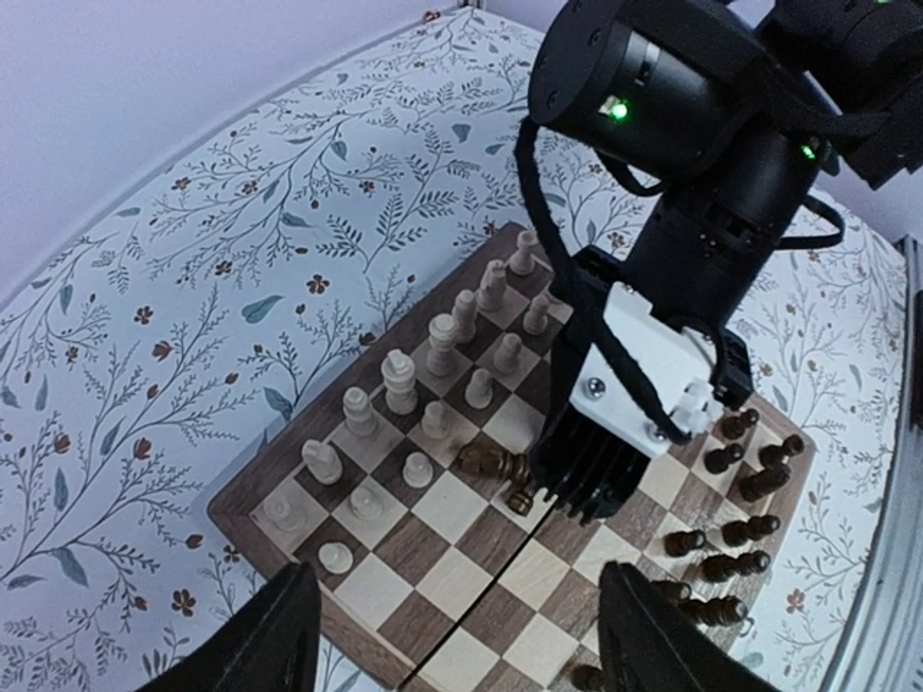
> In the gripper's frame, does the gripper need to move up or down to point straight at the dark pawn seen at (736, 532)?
down
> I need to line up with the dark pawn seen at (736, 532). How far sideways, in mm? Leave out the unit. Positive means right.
163
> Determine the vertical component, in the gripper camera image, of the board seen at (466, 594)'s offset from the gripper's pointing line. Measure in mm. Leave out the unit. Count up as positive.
-131
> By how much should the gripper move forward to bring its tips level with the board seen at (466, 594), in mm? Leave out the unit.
89
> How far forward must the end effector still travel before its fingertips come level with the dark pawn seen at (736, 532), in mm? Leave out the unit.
108
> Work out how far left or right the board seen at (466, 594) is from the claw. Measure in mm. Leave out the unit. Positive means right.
4
